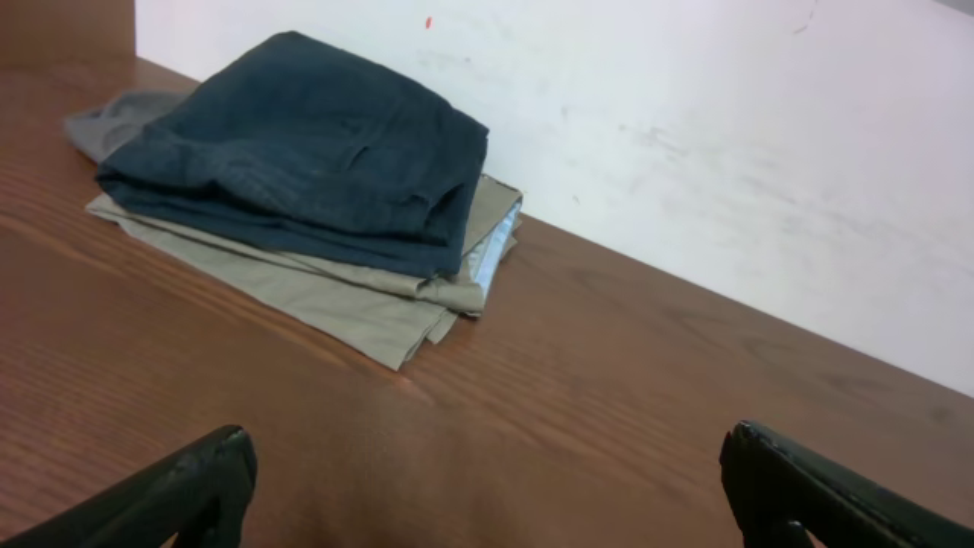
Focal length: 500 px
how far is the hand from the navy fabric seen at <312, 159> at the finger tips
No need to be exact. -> The distance from the fingertips to the navy fabric seen at <312, 159> is 37 centimetres.
